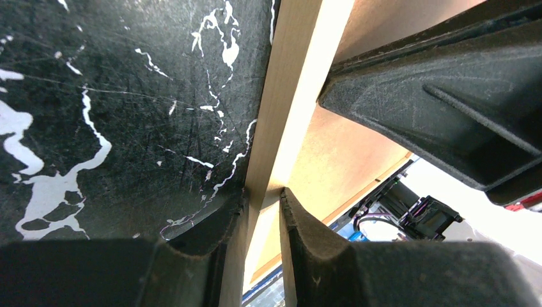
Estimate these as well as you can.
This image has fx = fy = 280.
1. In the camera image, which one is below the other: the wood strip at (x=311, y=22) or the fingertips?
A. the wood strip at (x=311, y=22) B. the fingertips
B
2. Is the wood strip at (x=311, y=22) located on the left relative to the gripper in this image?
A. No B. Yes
A
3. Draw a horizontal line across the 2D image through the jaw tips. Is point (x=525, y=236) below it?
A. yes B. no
A
